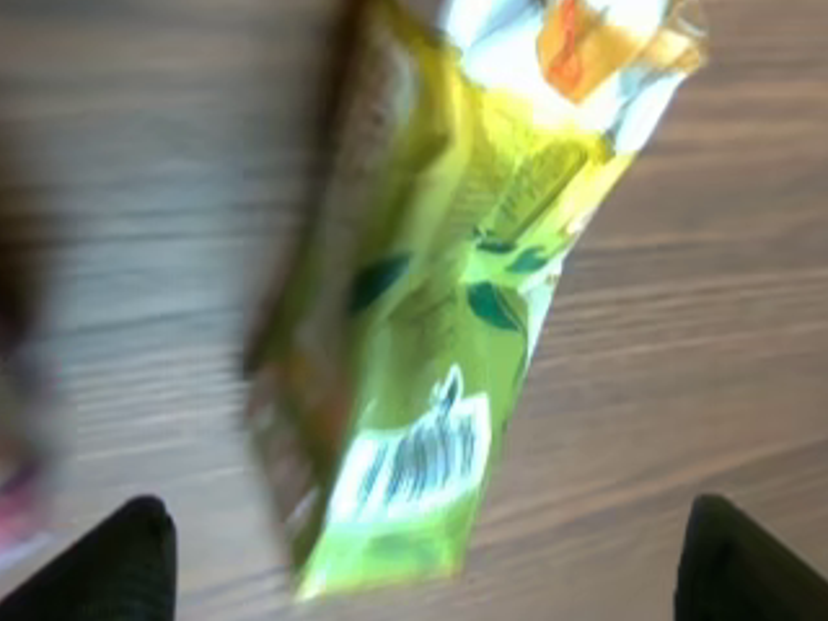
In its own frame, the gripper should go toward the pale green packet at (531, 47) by 0.7 inches to the right and 1.7 inches up.
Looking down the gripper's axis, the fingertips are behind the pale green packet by 2.1 inches.
